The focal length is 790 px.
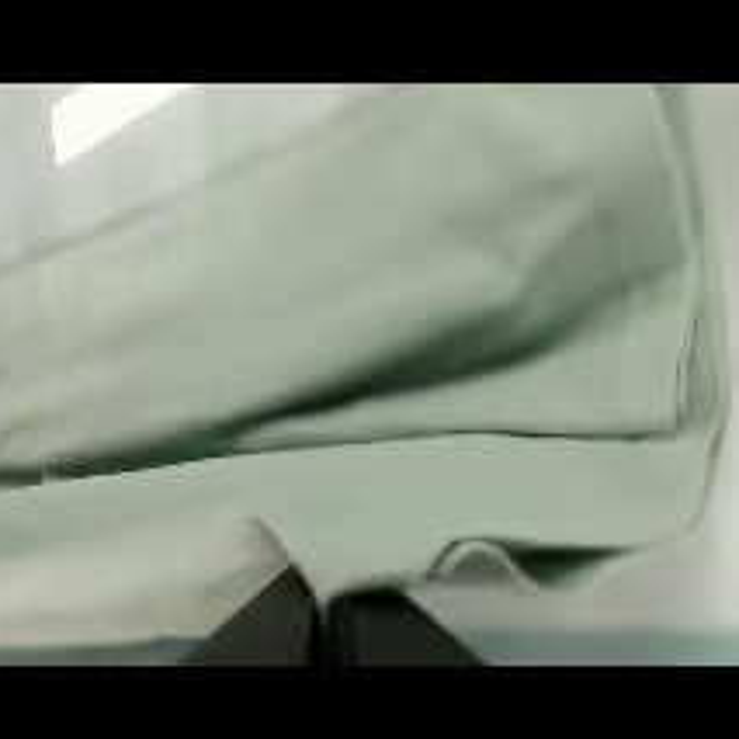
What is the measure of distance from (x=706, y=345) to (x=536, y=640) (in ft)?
0.376

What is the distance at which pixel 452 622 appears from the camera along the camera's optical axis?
0.289 metres

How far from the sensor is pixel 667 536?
25.7cm

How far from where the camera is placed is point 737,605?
0.248m

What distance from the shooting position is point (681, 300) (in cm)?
26.3

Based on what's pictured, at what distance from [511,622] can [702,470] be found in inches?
3.28

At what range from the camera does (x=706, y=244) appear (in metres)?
0.259

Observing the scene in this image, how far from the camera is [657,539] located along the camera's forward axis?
0.257 metres

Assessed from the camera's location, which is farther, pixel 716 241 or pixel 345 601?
pixel 716 241

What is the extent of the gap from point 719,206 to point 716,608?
0.409 feet

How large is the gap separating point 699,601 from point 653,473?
43 mm

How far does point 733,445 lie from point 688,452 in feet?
0.042

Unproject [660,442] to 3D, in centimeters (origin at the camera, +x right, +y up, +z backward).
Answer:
(9.3, -2.4, -26.1)

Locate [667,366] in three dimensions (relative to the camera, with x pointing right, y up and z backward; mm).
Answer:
(95, 1, -262)

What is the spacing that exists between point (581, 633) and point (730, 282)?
124mm

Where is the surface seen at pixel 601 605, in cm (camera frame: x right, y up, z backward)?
(7.8, -8.0, -26.9)

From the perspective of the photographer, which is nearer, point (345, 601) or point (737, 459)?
point (345, 601)

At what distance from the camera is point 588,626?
271mm

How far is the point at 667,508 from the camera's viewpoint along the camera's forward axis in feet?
0.840

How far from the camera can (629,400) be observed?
0.263 meters
